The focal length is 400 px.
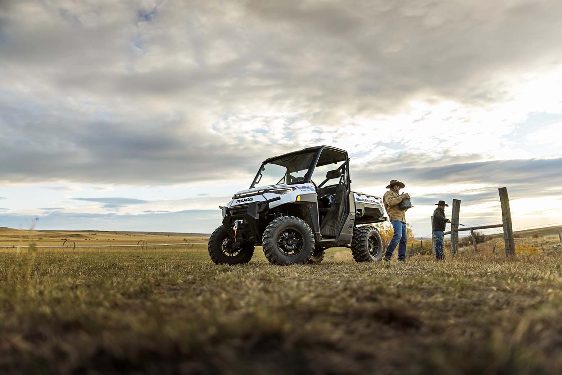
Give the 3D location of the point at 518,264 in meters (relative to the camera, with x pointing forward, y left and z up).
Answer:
(8.85, -5.25, -1.71)

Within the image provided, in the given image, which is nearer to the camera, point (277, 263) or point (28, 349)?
point (28, 349)

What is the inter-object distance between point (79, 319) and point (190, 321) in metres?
0.85

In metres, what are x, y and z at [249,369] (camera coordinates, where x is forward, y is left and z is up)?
(1.77, 0.14, -0.81)

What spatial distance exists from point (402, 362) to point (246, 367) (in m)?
0.74

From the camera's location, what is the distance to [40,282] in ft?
18.1

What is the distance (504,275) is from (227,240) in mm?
5904

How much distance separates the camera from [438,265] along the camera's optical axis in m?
8.12

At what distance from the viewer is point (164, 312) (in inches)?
107

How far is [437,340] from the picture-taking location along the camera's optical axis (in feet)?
7.36

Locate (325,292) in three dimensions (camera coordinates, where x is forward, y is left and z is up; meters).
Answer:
(3.49, -0.39, -0.91)

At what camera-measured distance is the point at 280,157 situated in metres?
10.3

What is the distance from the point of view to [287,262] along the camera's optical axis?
26.3ft

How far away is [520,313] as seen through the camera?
3.08m

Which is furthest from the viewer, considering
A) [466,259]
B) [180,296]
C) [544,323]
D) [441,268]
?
[466,259]

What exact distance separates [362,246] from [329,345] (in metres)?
8.51

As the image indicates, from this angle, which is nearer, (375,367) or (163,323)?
(375,367)

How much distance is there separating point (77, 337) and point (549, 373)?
2.43 m

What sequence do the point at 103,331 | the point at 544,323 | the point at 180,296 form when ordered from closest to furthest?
the point at 103,331
the point at 544,323
the point at 180,296

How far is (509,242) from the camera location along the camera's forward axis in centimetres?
1288

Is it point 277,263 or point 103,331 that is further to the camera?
point 277,263

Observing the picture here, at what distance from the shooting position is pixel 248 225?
8.59 metres

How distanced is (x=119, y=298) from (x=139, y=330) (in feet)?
4.83
